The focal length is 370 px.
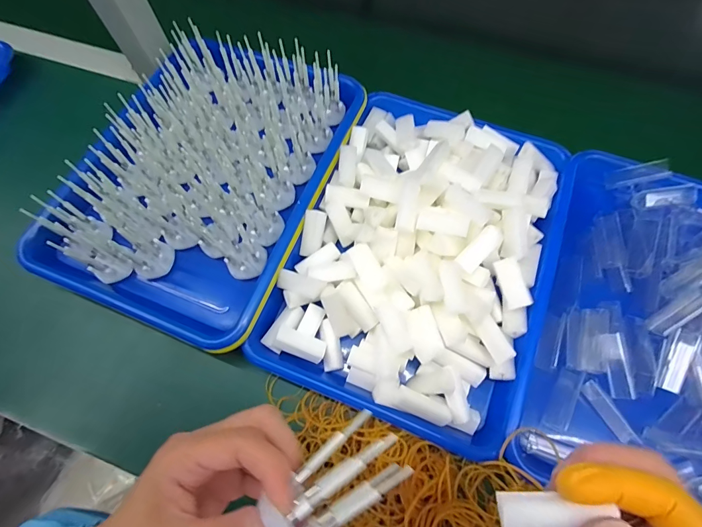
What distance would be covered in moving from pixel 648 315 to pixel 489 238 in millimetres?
166

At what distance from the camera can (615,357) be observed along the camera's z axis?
1.060 ft

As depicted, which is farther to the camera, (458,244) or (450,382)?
(458,244)

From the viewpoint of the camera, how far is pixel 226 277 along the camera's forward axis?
0.361 m

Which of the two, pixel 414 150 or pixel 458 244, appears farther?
pixel 414 150

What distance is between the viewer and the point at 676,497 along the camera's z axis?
147 mm

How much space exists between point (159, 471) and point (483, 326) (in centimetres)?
25.5

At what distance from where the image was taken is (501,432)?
0.301 m

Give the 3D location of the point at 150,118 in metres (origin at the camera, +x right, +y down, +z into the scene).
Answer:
(-0.209, -0.151, 0.385)

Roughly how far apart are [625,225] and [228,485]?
1.360 feet

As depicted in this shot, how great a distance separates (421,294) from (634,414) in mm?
204

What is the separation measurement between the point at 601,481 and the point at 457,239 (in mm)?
217

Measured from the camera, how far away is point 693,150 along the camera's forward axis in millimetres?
1258

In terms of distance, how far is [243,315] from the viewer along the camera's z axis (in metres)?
0.324

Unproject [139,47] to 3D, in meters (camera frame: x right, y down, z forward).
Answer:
(-0.249, -0.254, 0.436)

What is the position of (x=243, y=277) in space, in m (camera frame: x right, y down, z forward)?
(-0.104, 0.013, 0.358)

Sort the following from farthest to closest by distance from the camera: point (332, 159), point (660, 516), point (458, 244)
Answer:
1. point (332, 159)
2. point (458, 244)
3. point (660, 516)

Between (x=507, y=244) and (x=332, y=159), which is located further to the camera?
(x=332, y=159)

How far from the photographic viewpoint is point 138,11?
0.414 meters

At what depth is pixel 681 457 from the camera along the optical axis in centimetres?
31.1

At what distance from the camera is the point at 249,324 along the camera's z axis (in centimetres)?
32.4

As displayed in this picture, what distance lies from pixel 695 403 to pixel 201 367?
3.161 feet

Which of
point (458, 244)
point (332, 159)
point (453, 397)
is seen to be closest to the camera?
point (453, 397)
